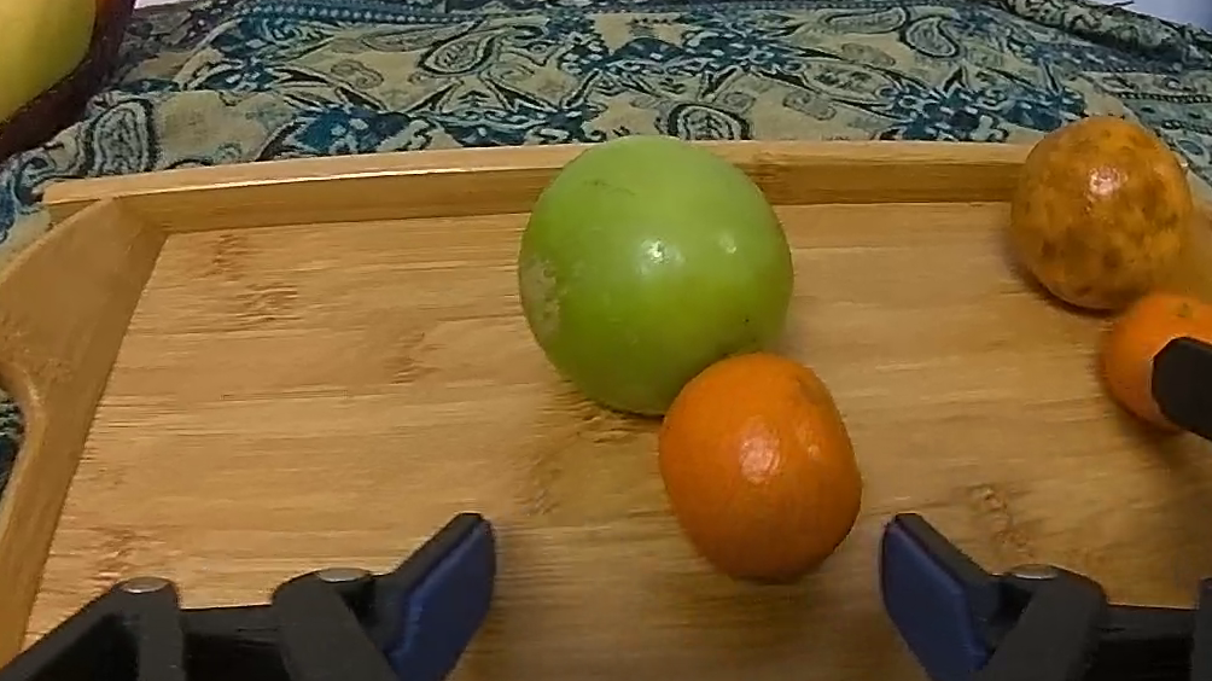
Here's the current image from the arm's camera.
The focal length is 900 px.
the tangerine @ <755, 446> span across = 35 mm
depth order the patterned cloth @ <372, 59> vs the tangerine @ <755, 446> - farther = The patterned cloth
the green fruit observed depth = 175 mm
